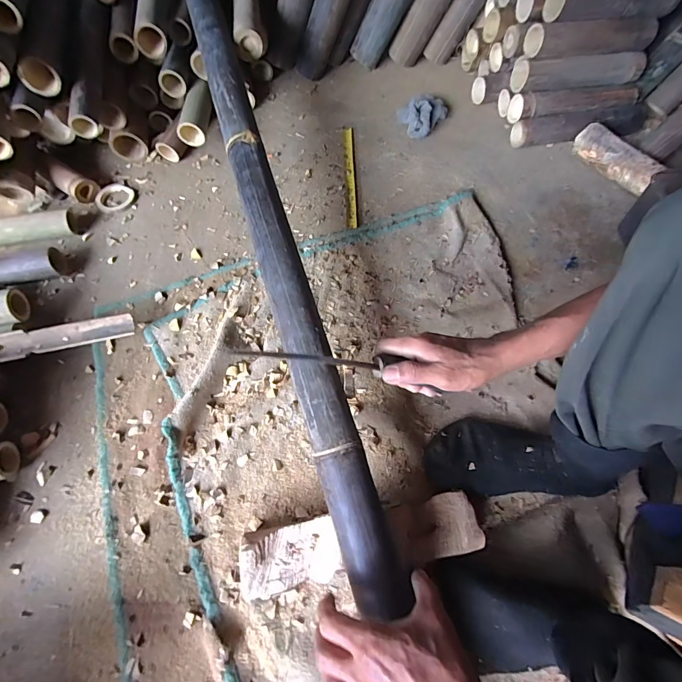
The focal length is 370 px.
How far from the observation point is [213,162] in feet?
2.644

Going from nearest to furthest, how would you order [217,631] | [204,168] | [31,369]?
[217,631]
[31,369]
[204,168]

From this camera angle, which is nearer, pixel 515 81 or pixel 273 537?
pixel 273 537

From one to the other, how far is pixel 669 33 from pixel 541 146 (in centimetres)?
32.6

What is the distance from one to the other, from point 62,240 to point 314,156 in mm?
544

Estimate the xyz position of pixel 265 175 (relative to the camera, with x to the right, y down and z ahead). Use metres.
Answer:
(-0.121, -0.264, 0.580)

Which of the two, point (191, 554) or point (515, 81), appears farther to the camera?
point (515, 81)

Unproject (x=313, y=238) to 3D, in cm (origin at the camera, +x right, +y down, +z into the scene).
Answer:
(-5.5, -20.0, 71.6)

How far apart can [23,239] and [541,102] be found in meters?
1.071

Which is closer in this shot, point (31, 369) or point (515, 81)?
point (31, 369)

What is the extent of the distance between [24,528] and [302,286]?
0.512 meters

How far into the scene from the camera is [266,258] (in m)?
0.529

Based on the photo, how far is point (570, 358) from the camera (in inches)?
13.29

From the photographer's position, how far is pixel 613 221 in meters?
0.744

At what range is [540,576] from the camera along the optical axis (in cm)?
50.1

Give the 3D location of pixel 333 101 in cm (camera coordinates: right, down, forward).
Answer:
(-1.9, -58.2, 88.1)

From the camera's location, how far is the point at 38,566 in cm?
49.6

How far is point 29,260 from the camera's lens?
637 millimetres

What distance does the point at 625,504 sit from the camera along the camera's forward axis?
523 mm

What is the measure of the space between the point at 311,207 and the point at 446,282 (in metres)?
0.314

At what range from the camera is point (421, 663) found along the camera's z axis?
1.031ft

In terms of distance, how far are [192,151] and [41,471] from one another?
66.9 cm

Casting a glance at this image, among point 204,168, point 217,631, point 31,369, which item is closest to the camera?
point 217,631
